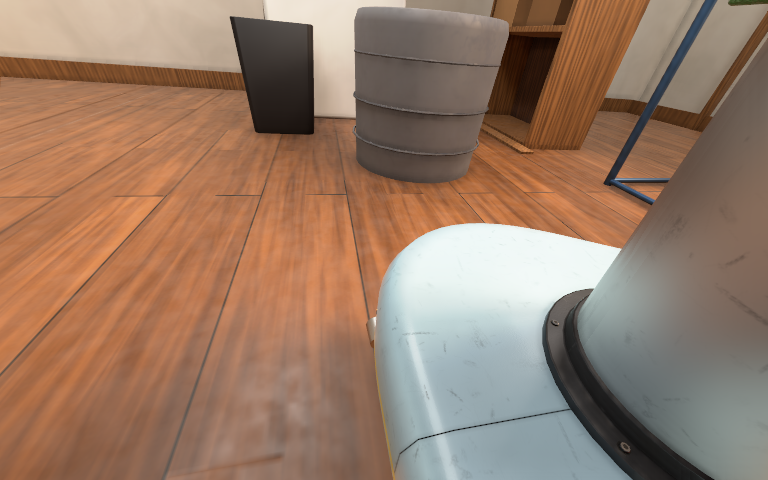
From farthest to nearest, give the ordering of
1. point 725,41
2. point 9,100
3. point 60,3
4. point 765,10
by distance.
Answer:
point 725,41 > point 765,10 > point 60,3 > point 9,100

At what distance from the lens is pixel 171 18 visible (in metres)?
2.12

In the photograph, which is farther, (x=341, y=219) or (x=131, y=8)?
(x=131, y=8)

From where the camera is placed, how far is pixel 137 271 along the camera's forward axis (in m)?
0.62

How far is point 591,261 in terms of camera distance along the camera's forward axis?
1.113 feet

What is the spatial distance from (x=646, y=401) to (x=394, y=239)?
0.65 m

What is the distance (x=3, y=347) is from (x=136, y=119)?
4.935ft

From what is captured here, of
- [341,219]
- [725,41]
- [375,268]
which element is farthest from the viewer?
[725,41]

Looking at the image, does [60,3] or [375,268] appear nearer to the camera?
[375,268]

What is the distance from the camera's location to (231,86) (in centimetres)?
239.9

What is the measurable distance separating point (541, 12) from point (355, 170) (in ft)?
4.44

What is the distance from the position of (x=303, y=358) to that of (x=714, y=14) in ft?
14.13

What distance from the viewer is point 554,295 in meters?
0.29

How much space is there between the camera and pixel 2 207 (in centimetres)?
77.5

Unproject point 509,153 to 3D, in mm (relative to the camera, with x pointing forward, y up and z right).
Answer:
(1565, 470, 682)

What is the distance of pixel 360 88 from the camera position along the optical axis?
1.07 metres

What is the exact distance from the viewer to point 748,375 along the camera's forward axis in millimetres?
128

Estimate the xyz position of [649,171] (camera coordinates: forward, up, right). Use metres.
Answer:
(1.504, 0.358, 1.388)

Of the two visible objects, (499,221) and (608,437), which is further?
(499,221)

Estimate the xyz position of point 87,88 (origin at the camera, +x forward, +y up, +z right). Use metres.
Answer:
(2.024, 1.066, -2.085)

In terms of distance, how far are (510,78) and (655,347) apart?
2508 mm

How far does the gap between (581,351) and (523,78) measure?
98.66 inches

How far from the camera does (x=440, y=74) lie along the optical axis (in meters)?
0.91
